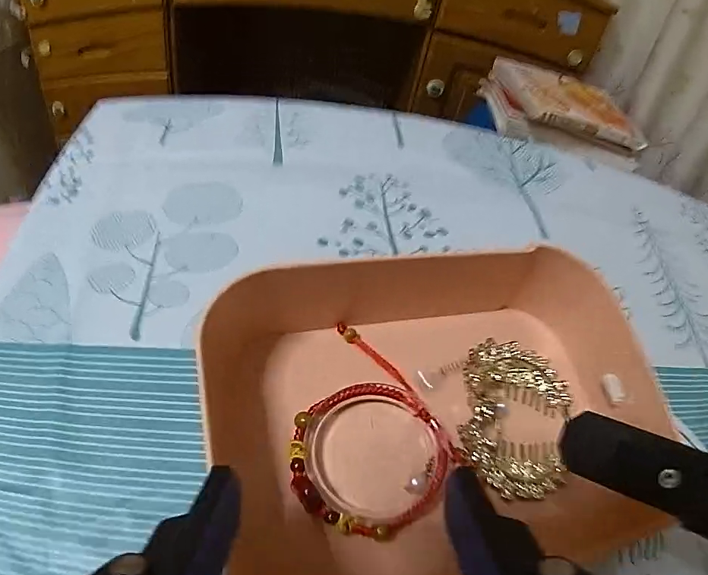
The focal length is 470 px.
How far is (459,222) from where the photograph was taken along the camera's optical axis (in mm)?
269

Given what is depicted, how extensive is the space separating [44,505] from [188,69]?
0.982 meters

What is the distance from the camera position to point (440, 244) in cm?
25.4

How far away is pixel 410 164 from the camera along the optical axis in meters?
0.295

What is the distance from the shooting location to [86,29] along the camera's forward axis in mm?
730

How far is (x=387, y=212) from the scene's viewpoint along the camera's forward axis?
0.263 metres

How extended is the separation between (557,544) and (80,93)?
1.118 m

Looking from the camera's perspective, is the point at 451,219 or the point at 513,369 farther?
the point at 451,219

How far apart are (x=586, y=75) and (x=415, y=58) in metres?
0.374

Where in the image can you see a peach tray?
(233, 453)

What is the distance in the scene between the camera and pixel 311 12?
0.852 meters

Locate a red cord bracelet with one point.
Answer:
(377,446)

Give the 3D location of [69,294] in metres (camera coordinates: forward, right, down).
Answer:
(0.200, -0.139, -0.001)

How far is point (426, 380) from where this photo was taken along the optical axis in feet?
0.652

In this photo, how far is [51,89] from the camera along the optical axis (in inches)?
32.37

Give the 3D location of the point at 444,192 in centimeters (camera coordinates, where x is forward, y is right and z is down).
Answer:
(28.4, 5.6, -6.0)

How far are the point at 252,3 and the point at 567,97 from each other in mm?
577

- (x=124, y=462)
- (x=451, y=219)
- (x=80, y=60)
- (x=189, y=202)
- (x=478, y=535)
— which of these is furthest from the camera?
(x=80, y=60)

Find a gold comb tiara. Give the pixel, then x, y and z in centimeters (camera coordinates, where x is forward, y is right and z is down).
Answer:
(519,473), at (17.4, 7.0, 7.5)

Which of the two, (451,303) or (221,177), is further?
(221,177)
